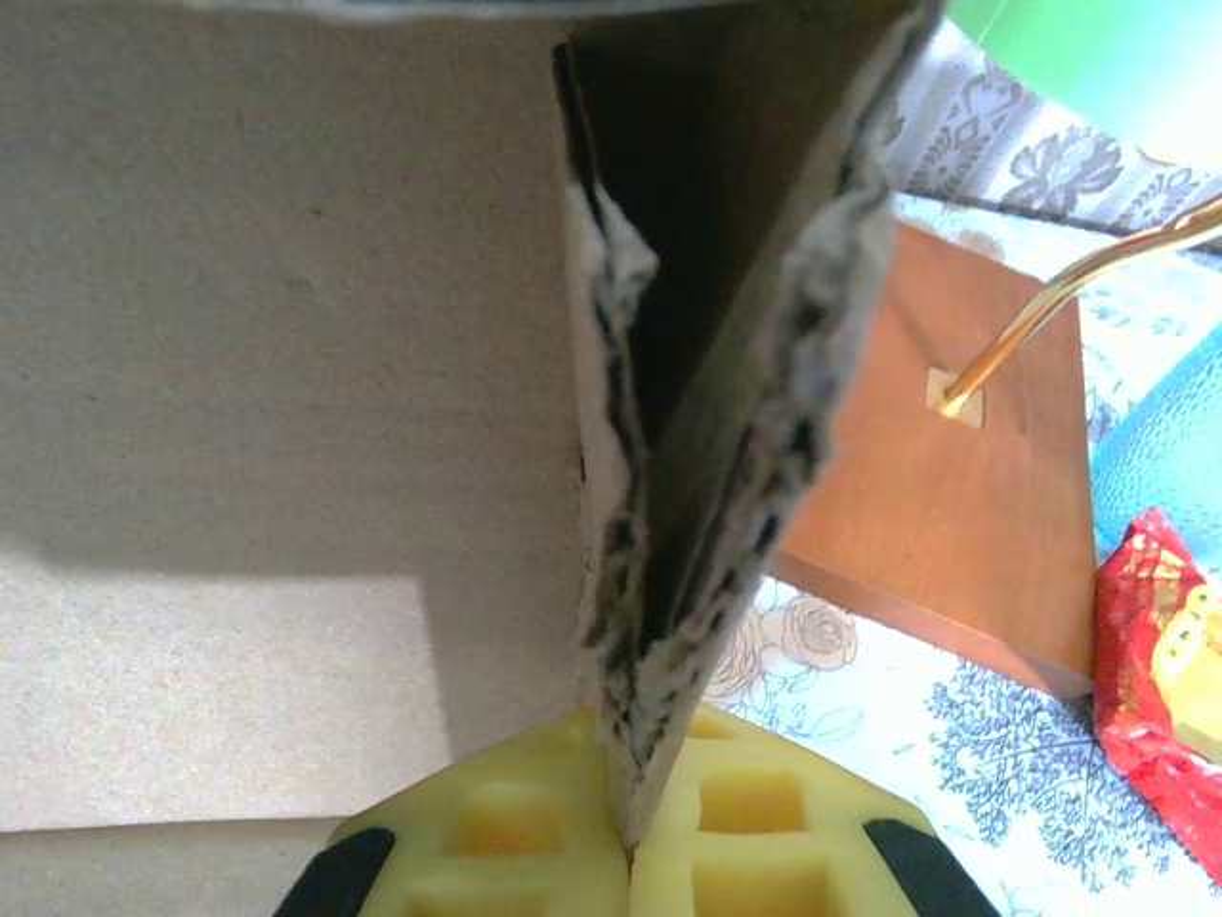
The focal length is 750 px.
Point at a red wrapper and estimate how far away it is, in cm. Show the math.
Position in the image: (1156, 606)
Edge pixels: (1158, 511), (1158, 810)
Apparent size = 810 - 511 = 299 px
Actual size ≈ 10.2 cm
Depth = focal length * actual size / apparent size = 750 * 10.2 / 299 = 25.6 cm
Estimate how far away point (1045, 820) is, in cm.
23.0
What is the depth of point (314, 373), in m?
0.097
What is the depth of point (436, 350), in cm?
9.5
